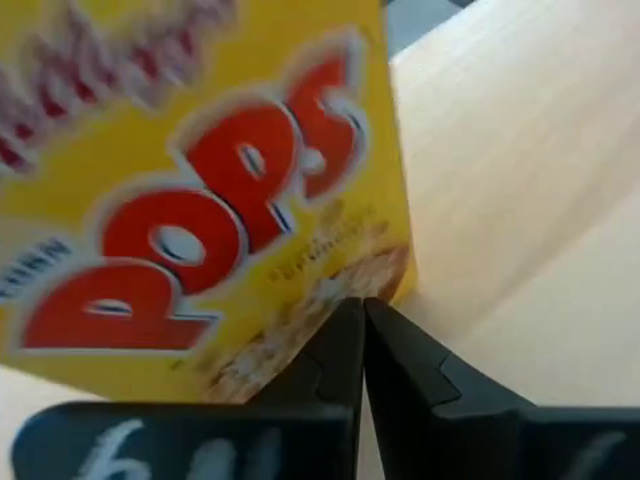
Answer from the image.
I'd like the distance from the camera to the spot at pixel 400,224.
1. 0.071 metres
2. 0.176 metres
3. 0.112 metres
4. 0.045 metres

3

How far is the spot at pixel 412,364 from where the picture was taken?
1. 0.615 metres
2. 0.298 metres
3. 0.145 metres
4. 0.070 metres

4

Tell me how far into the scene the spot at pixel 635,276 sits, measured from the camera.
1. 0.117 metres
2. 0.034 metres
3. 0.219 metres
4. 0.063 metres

1

